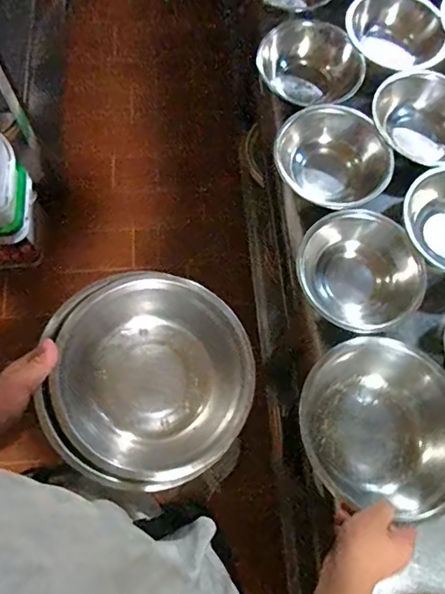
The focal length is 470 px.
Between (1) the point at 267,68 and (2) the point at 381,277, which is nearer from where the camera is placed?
(2) the point at 381,277

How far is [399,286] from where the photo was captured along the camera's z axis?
0.713 m

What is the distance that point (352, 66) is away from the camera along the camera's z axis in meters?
0.873

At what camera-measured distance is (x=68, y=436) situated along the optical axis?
53.4 cm

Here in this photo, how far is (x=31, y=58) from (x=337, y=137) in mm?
1031

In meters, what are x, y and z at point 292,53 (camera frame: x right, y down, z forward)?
(0.132, -0.455, 0.888)

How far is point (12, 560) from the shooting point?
0.287m

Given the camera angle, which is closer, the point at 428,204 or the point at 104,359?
the point at 104,359

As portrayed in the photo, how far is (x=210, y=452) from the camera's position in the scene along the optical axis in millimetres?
550

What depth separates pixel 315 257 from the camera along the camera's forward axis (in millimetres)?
757

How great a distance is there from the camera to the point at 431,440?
25.43 inches

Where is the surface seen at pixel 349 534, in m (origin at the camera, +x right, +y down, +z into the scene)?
(0.142, 0.266, 0.532)

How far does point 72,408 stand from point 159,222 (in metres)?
1.170

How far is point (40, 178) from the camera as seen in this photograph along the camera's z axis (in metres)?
1.592

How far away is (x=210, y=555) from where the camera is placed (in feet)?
1.898

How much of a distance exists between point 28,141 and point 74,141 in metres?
0.141

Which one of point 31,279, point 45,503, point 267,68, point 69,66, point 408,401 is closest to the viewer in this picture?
point 45,503

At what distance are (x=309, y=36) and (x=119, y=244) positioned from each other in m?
0.980

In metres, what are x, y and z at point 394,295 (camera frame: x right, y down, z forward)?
(0.261, -0.002, 0.721)

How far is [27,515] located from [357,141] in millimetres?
690

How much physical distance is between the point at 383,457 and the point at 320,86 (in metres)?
0.675

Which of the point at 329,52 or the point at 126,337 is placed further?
the point at 329,52

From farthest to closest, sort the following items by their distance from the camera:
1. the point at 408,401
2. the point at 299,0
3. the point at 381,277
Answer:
1. the point at 299,0
2. the point at 381,277
3. the point at 408,401
